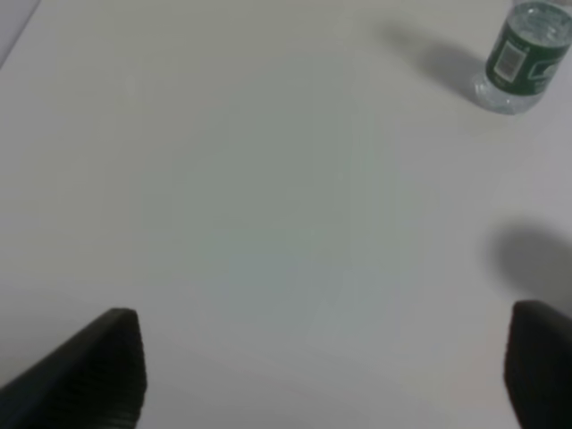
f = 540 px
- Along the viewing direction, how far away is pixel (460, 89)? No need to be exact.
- 19 inches
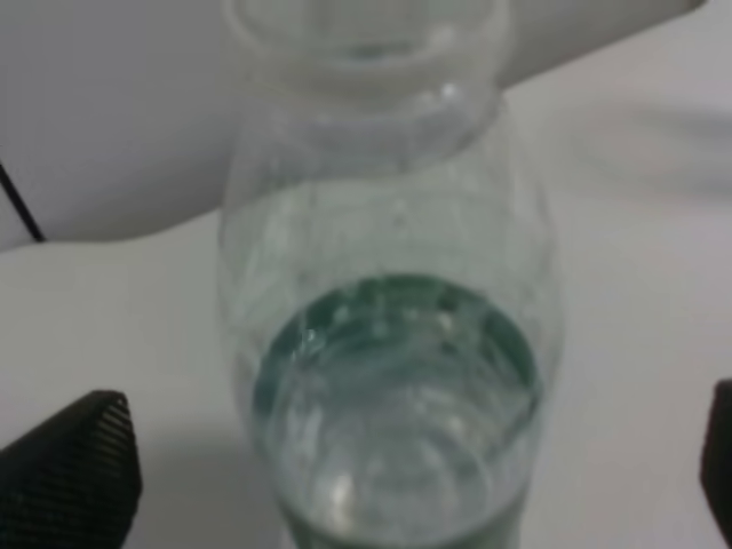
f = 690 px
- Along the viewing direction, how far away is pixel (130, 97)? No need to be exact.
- 10 inches
